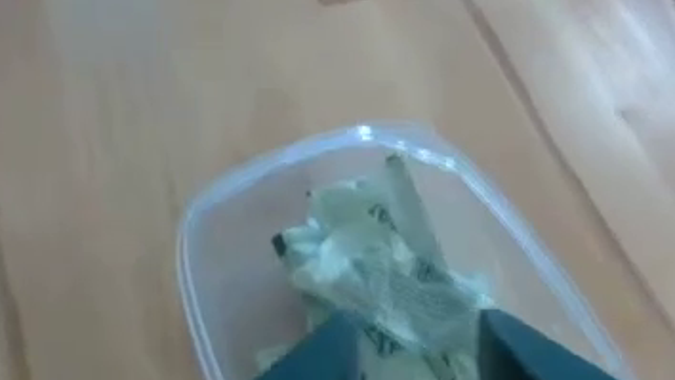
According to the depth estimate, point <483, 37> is twenty-nine centimetres from the camera.
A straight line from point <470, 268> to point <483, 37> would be fourteen centimetres long.
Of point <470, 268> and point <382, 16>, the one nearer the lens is point <470, 268>.
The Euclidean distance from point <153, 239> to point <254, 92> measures seven centimetres.
